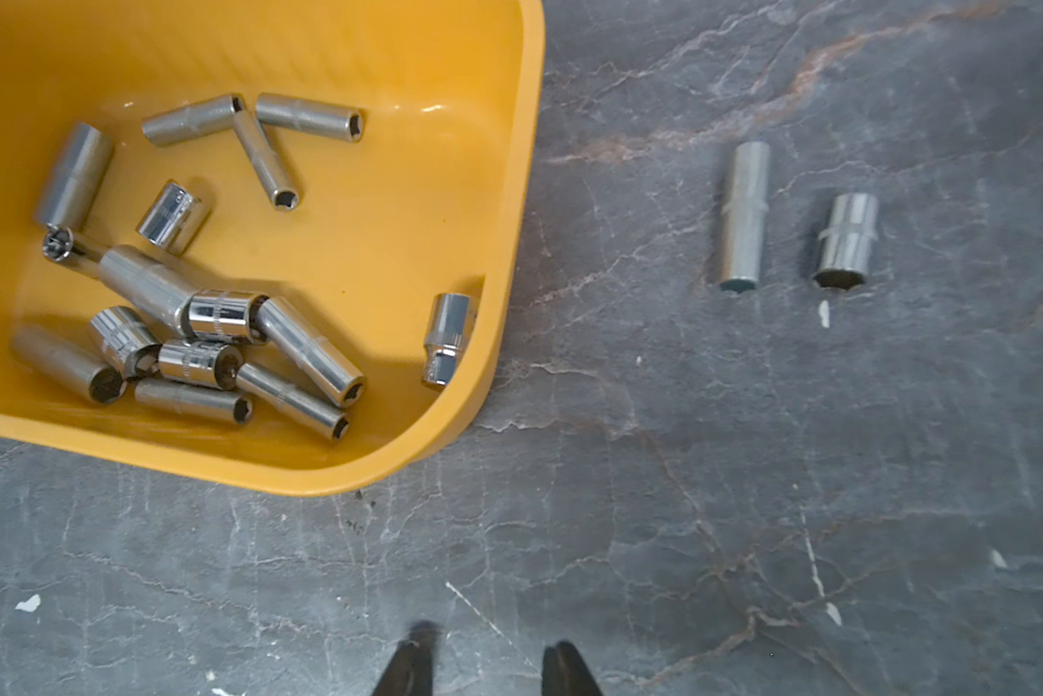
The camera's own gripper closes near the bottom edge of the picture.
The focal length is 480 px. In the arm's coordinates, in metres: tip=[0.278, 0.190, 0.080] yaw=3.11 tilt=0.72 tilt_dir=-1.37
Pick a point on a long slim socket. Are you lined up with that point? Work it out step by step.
Long slim socket: at (314, 413)
Spot straight below the gripper: (529, 606)
Error right in the picture ≈ -0.077 m
Error up in the picture ≈ 0.062 m
Picture right, in the arm's axes = (cos(yaw), sin(yaw)) = (cos(3.11), sin(3.11)) = (-1.000, 0.032)
Picture up, in the arm's axes = (-sin(yaw), cos(yaw)) = (-0.032, -1.000)
Move = error right × picture right + error up × picture up = -0.077 × (-1.000, 0.032) + 0.062 × (-0.032, -1.000) = (0.075, -0.064) m
Target = tip + move = (0.278, 0.190) + (0.075, -0.064) = (0.353, 0.126) m
Length of the move = √(0.075² + (-0.064)²) = 0.099 m
Lined up (within 0.02 m)? 0.099 ≥ 0.02, so no
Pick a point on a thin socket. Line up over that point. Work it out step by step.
Thin socket: at (59, 359)
Spot straight below the gripper: (529, 606)
Error right in the picture ≈ -0.190 m
Error up in the picture ≈ 0.084 m
Picture right, in the arm's axes = (cos(yaw), sin(yaw)) = (cos(3.11), sin(3.11)) = (-1.000, 0.032)
Picture up, in the arm's axes = (-sin(yaw), cos(yaw)) = (-0.032, -1.000)
Move = error right × picture right + error up × picture up = -0.190 × (-1.000, 0.032) + 0.084 × (-0.032, -1.000) = (0.187, -0.090) m
Target = tip + move = (0.278, 0.190) + (0.187, -0.090) = (0.465, 0.100) m
Length of the move = √(0.187² + (-0.090)²) = 0.208 m
Already lined up (within 0.02 m)? 0.208 ≥ 0.02, so no
